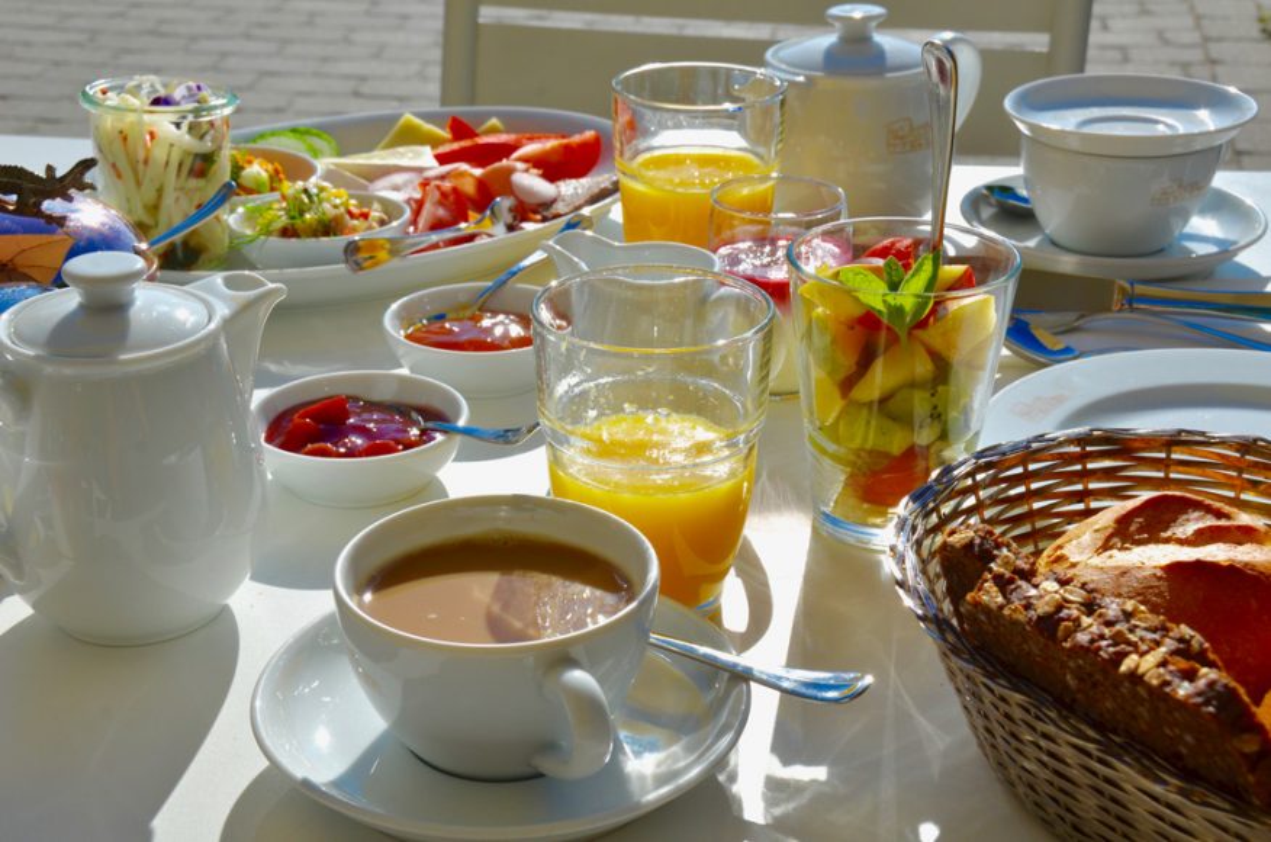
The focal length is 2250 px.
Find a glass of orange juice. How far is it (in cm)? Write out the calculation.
Location: (656, 408)
Edge pixels: (624, 266), (705, 611)
Apparent size = sqrt((705 - 624)**2 + (611 - 266)**2) = 354 px
Real size ~ 12.4 cm
Depth = focal length * real size / apparent size = 2250 * 12.4 / 354 = 78.8 cm
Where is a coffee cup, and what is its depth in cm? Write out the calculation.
Location: (499, 632)
Edge pixels: (337, 600), (642, 658)
Apparent size = sqrt((642 - 337)**2 + (658 - 600)**2) = 310 px
Real size ~ 9.3 cm
Depth = focal length * real size / apparent size = 2250 * 9.3 / 310 = 67.5 cm
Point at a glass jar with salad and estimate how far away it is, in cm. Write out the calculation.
Location: (894, 357)
Edge pixels: (853, 540), (923, 221)
Apparent size = sqrt((923 - 853)**2 + (540 - 221)**2) = 327 px
Real size ~ 11.8 cm
Depth = focal length * real size / apparent size = 2250 * 11.8 / 327 = 81.2 cm
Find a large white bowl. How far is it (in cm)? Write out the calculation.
Location: (1120, 156)
Edge pixels: (1025, 179), (1257, 112)
Apparent size = sqrt((1257 - 1025)**2 + (179 - 112)**2) = 241 px
Real size ~ 11.3 cm
Depth = focal length * real size / apparent size = 2250 * 11.3 / 241 = 105.5 cm
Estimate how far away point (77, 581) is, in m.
0.73
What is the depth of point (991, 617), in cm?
66.4
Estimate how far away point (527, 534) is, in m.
0.72
